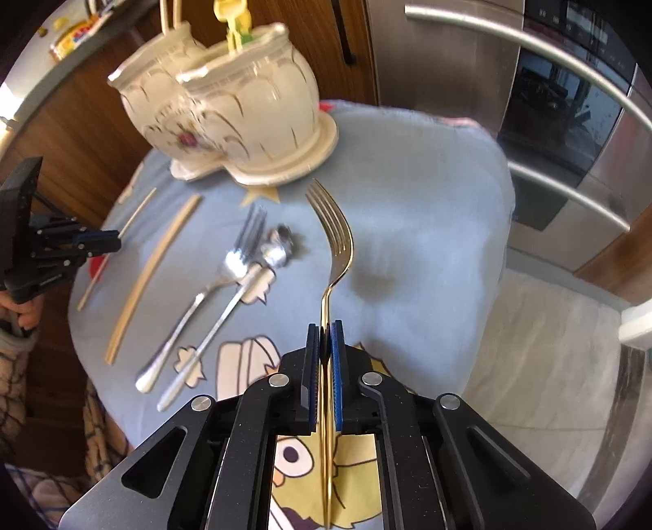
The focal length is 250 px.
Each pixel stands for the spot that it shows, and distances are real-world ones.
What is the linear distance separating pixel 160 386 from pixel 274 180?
0.182 m

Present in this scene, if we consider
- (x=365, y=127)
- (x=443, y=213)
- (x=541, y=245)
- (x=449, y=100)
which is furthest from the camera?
(x=541, y=245)

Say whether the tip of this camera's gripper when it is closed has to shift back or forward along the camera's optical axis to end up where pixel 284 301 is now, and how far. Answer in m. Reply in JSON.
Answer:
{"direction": "forward", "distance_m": 0.029}

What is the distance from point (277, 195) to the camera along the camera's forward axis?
19.4 cm

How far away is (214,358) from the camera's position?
0.151m

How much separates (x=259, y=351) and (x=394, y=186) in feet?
0.482

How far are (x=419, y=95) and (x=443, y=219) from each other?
274mm

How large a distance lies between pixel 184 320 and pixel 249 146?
13.3 cm

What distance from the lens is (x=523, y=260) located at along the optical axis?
530 millimetres

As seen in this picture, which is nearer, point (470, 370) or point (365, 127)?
point (470, 370)

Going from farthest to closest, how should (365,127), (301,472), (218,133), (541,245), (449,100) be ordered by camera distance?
(541,245) > (449,100) > (365,127) > (218,133) > (301,472)

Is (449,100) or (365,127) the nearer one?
(365,127)

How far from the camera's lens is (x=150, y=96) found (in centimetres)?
11.8

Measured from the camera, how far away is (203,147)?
172 millimetres

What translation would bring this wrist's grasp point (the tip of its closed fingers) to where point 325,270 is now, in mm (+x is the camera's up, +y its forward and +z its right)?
(36, 31, -2)

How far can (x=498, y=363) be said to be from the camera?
0.516 metres

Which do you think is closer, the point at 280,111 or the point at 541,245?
the point at 280,111

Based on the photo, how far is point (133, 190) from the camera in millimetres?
258

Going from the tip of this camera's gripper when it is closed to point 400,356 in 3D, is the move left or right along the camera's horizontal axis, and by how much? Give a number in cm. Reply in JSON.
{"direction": "right", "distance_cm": 4.0}

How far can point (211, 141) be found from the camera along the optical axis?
14.4 centimetres

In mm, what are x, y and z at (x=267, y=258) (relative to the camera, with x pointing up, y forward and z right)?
(8, 172, -42)

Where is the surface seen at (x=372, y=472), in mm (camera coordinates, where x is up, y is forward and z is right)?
(-113, 105, 26)

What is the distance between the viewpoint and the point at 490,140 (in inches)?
7.26

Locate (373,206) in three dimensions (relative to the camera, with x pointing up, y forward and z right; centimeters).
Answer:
(4.4, 17.0, 3.3)

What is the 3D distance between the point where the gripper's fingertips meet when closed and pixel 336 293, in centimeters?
3.2

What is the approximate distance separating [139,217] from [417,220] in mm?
288

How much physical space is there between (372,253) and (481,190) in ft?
0.335
